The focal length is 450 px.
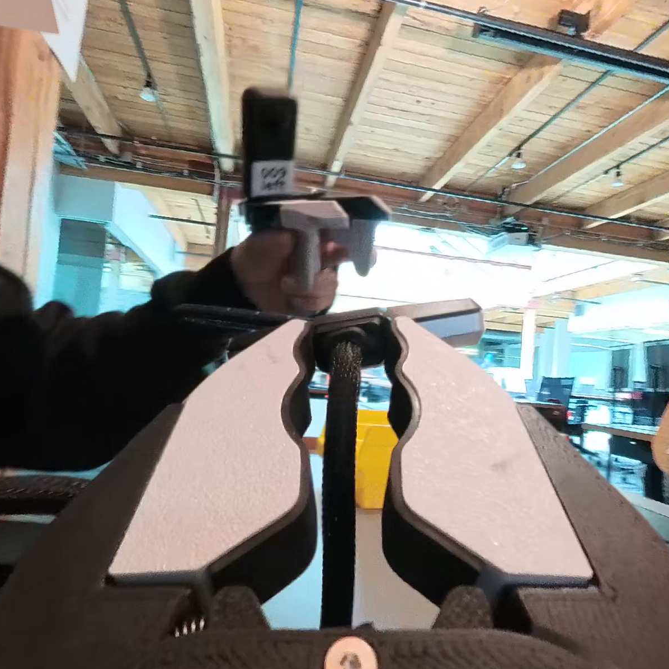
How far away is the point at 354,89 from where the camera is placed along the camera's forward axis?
405.9cm

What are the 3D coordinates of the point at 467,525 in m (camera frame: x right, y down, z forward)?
(0.021, 0.030, 0.068)

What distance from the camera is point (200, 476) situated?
0.254 feet

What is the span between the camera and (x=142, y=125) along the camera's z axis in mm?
5122

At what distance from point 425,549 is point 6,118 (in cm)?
101.6

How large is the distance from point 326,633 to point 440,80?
15.125ft

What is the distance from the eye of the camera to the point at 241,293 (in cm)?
38.8

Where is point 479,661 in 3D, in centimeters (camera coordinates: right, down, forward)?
(1.6, 3.7, 4.8)

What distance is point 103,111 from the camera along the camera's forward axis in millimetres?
4705

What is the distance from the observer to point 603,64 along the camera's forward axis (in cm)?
296.7

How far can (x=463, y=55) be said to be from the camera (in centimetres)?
363.2

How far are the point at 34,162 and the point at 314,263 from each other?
2.823 ft

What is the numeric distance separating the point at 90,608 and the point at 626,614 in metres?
0.070

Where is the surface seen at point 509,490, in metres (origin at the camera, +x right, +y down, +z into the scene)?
(0.029, 0.027, 0.073)

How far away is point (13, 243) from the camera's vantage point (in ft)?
2.791

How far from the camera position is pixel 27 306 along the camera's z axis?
1.409 ft

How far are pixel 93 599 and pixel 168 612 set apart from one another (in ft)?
0.035
